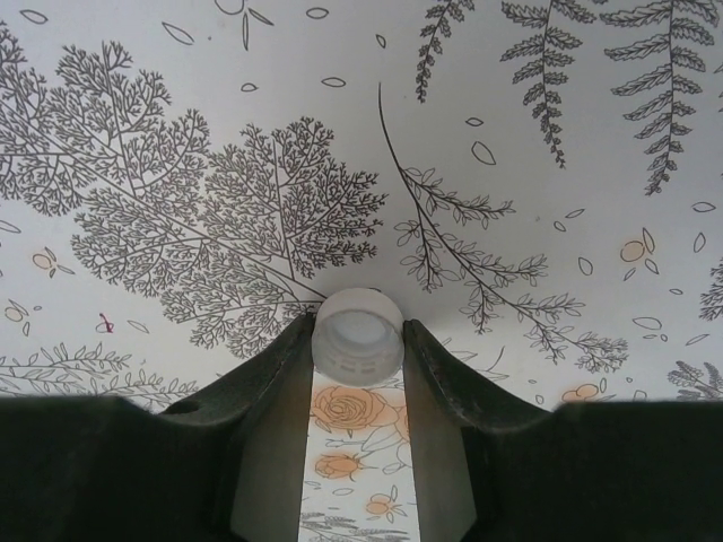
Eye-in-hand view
### How much distance separates the camera from the white cap at (357, 333)? Answer in millimetres. No need to be exact. Leave out the unit.
149

### How much distance separates the camera from pixel (48, 25)? Answer in millimetres. No need to be exact. Leave out the unit.
104

### How much distance separates the camera from pixel (504, 279)? Answer in millimetres. No need to be exact. Leave out the unit.
142

